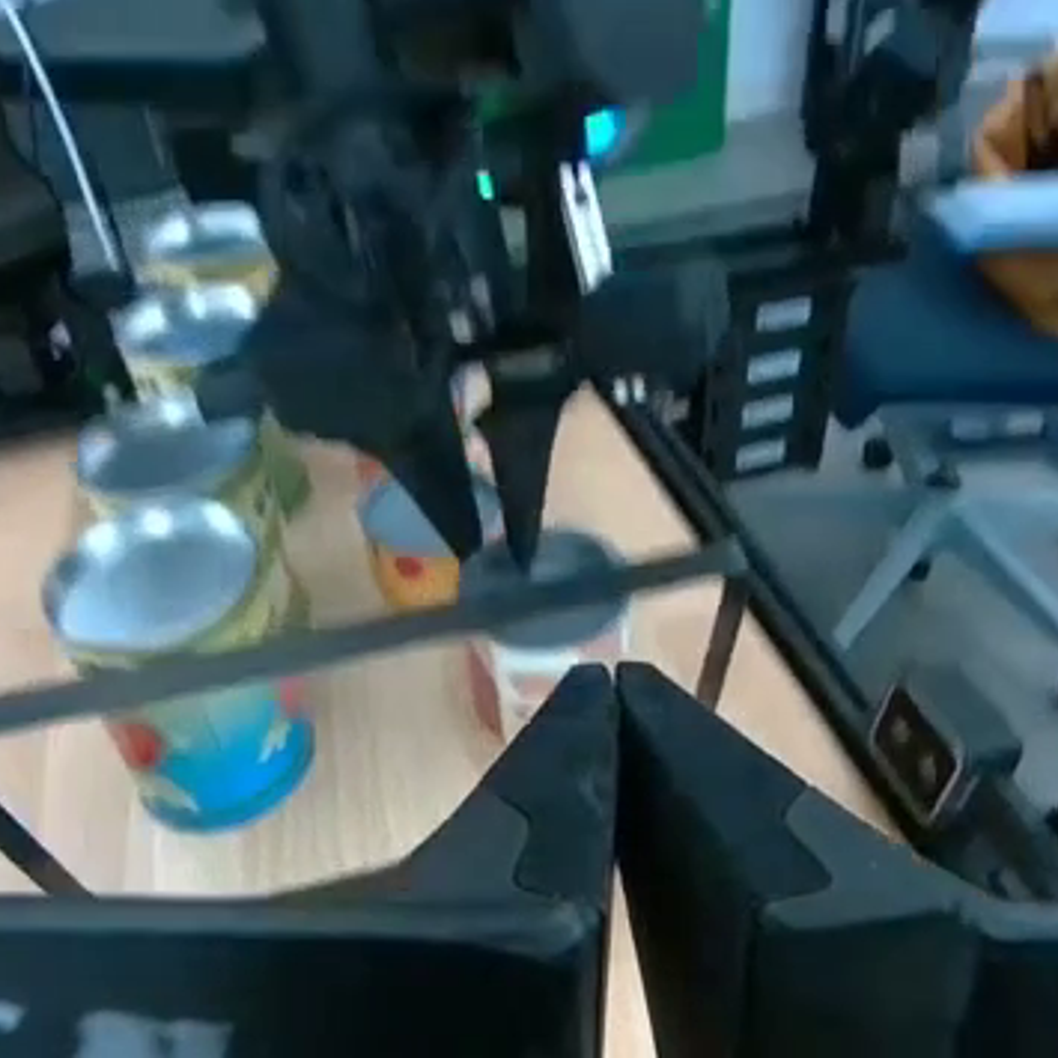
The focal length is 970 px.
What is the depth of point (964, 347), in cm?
115.1
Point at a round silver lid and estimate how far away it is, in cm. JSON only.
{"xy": [153, 579], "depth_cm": 30.1}
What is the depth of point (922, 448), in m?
1.251
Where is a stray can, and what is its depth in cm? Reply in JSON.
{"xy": [204, 248], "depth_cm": 48.9}
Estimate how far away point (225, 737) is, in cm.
31.4
